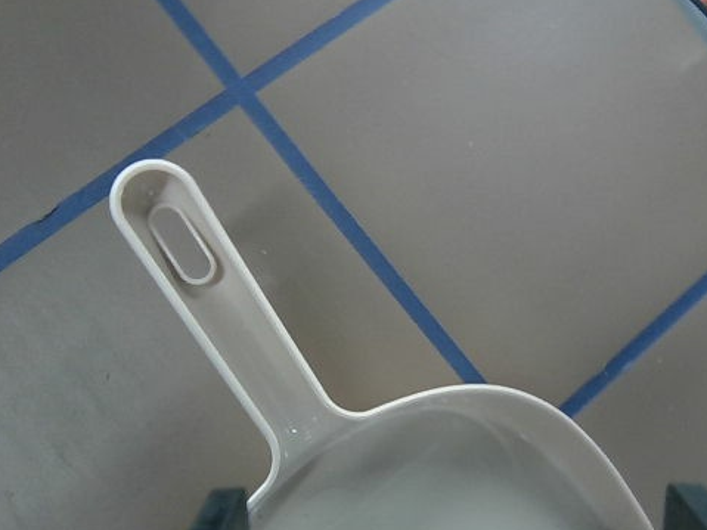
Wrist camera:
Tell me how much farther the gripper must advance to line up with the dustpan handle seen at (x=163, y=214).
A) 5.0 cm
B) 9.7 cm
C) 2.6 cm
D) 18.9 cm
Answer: D
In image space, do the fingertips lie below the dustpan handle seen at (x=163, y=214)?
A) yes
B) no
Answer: A
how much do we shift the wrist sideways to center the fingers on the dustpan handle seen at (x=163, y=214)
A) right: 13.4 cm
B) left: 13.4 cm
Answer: B
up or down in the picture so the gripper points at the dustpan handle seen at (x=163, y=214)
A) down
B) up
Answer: B
